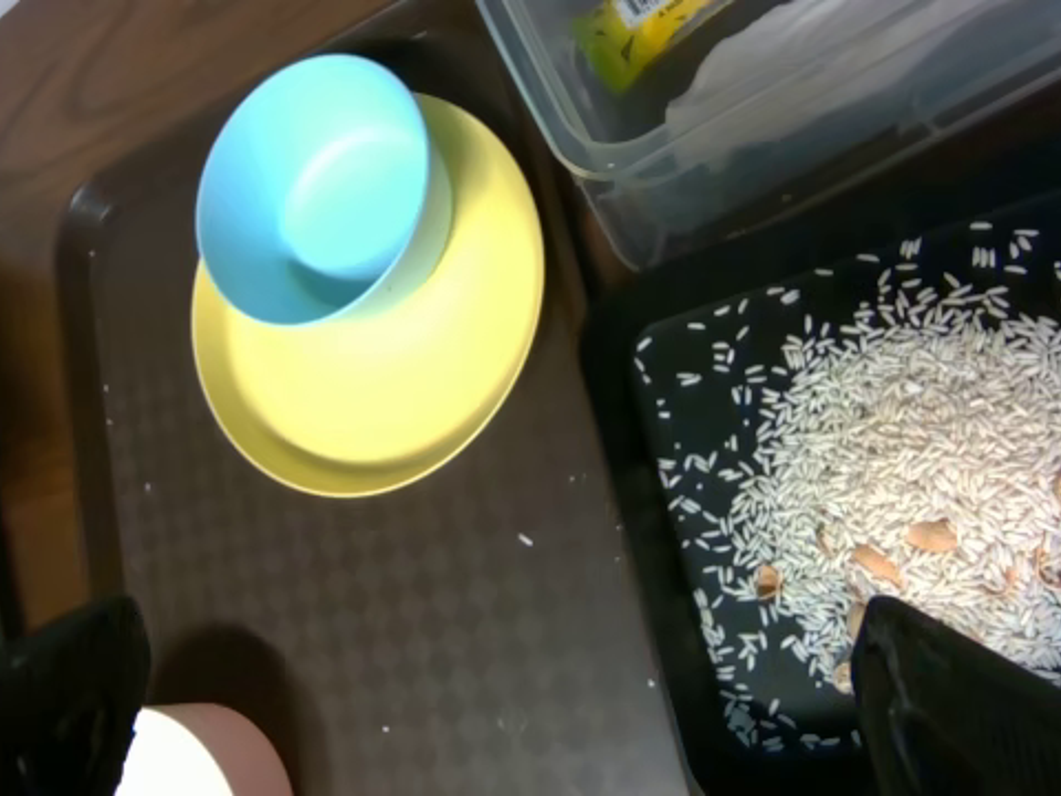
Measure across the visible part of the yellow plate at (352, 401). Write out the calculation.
Physical span: about 18.2 cm
Opposite edges: (228, 437), (534, 201)
Span in pixels = sqrt((534 - 228)^2 + (437 - 201)^2) = 386 px
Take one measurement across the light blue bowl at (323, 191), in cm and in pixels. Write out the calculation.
Physical span: about 11.2 cm
Opposite edges: (266, 81), (366, 312)
Span in pixels = sqrt((366 - 266)^2 + (312 - 81)^2) = 252 px
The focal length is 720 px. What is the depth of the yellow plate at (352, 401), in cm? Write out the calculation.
Depth = focal length * physical span / span in pixels = 720 * 18.2 / 386 = 33.9 cm
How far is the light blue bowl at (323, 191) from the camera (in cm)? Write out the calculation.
Depth = focal length * physical span / span in pixels = 720 * 11.2 / 252 = 32.0 cm
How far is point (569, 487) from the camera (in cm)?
29.1
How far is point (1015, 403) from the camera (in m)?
0.233
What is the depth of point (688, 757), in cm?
25.1
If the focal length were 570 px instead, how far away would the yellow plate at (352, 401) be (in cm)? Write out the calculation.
Depth = focal length * physical span / span in pixels = 570 * 18.2 / 386 = 26.9 cm
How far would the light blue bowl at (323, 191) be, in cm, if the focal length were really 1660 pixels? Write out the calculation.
Depth = focal length * physical span / span in pixels = 1660 * 11.2 / 252 = 73.8 cm
